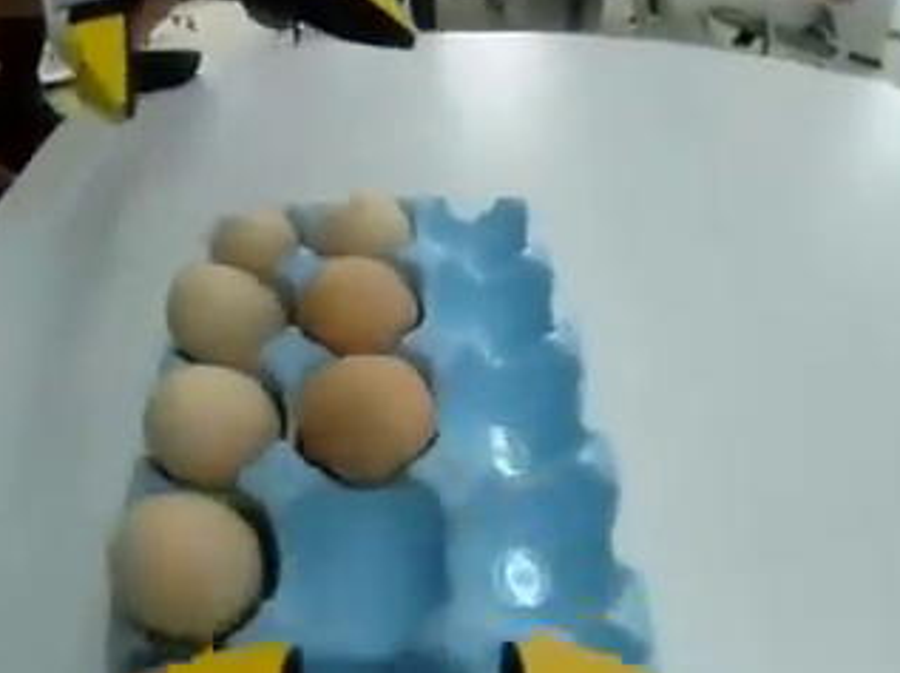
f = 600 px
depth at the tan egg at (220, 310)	8 in
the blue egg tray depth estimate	6 in
